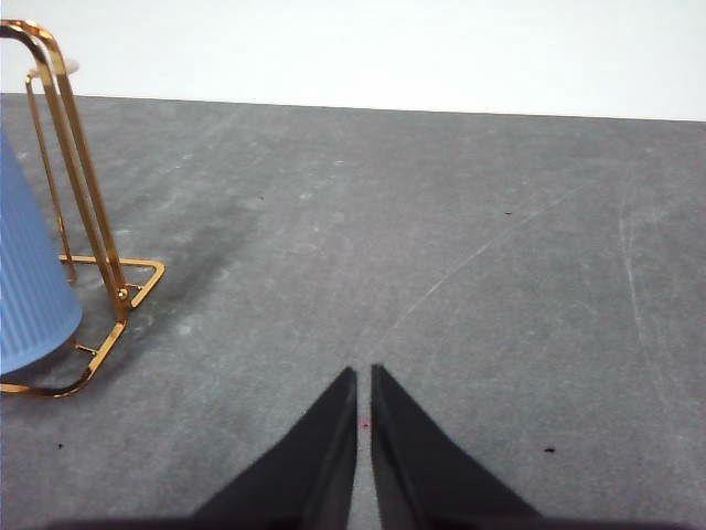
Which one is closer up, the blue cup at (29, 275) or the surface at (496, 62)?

The blue cup at (29, 275) is nearer.

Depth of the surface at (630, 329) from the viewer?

Approximately 31.3 cm.

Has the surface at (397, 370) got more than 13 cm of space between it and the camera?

Yes.

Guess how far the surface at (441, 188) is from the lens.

Maybe 48.5 cm.

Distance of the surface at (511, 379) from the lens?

Around 27.9 cm.

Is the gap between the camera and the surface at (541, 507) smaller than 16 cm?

No.

